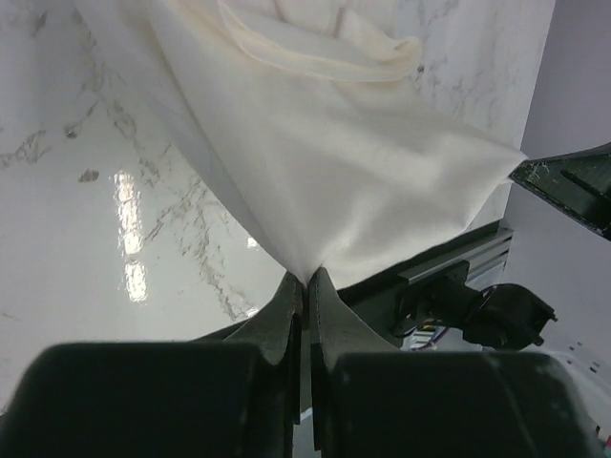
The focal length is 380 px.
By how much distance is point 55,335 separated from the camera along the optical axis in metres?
0.228

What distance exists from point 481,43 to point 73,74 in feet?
1.525

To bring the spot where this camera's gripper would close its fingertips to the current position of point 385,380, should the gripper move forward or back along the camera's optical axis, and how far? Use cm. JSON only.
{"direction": "back", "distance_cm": 11.8}

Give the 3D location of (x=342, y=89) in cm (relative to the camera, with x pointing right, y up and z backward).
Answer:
(2.4, 11.0, -28.9)

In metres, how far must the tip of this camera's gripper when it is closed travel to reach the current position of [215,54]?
0.143

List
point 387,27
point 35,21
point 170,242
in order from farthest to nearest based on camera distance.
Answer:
point 387,27 → point 170,242 → point 35,21

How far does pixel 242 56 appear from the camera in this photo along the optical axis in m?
0.227

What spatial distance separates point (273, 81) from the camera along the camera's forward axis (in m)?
0.243

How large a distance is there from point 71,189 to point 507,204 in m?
0.772

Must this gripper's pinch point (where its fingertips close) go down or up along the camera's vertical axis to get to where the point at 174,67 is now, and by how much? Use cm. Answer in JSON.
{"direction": "up", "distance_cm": 10.7}

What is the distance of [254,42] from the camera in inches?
9.19

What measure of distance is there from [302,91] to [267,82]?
0.097ft

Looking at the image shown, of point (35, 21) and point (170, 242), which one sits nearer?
point (35, 21)

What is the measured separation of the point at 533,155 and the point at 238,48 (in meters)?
0.675

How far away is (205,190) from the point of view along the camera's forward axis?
10.59 inches

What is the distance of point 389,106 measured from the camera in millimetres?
314

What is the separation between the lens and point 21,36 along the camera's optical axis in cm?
17.9

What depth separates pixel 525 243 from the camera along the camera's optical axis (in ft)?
2.473

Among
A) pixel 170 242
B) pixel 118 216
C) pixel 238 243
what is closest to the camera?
pixel 118 216

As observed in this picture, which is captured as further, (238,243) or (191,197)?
(238,243)

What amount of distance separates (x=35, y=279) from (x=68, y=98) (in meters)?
0.103

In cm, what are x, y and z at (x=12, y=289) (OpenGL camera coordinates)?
(-16.6, -3.3, -20.6)

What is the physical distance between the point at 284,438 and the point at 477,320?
482 millimetres

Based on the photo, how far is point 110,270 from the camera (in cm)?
23.9

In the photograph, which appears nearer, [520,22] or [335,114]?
[335,114]

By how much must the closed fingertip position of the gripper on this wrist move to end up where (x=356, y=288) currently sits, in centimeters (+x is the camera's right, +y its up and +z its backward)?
(5.6, -5.1, -29.8)

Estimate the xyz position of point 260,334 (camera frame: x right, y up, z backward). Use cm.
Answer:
(-1.1, -2.3, -8.3)
